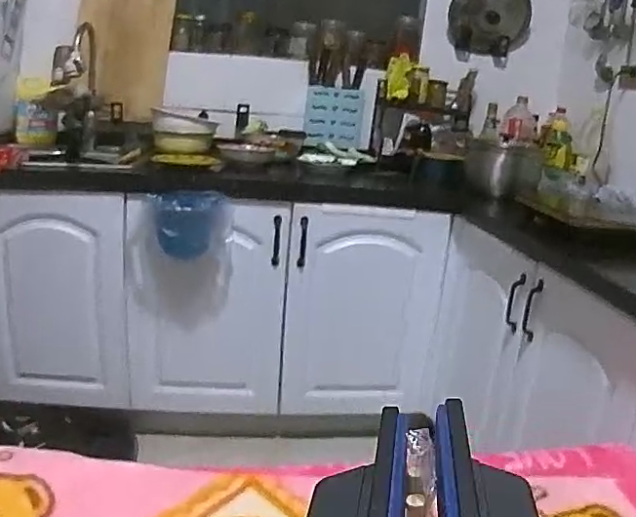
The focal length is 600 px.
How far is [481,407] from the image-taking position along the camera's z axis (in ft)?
4.298

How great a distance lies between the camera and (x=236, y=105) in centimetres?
188.8

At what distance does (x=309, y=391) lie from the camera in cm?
161.1

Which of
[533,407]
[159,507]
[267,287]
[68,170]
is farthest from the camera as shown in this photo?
[267,287]

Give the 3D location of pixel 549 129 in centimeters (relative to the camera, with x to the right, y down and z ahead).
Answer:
(72.6, -42.1, 178.5)

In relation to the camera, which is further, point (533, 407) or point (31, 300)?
point (31, 300)

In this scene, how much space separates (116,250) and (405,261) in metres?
0.728

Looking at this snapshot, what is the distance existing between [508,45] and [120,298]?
4.912ft

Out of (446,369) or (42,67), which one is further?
(42,67)

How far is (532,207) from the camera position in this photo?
123.2cm

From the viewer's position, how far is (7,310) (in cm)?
142.1

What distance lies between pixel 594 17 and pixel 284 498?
6.039 feet

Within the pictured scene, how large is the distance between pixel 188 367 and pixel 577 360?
99.7 centimetres

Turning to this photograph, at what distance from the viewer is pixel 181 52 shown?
72.98 inches

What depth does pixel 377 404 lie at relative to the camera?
5.374 feet

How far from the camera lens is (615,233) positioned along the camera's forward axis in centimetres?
111.0

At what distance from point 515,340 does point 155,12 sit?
1472 mm

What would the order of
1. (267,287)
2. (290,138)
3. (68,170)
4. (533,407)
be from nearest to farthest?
(533,407) → (68,170) → (267,287) → (290,138)

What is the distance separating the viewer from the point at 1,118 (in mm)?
1685

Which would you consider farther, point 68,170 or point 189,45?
point 189,45

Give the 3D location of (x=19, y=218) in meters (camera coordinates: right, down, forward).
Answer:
(-0.747, -0.105, 1.367)

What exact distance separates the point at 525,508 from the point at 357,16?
6.781 ft

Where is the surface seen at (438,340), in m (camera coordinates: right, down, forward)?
(0.323, 0.222, 1.589)
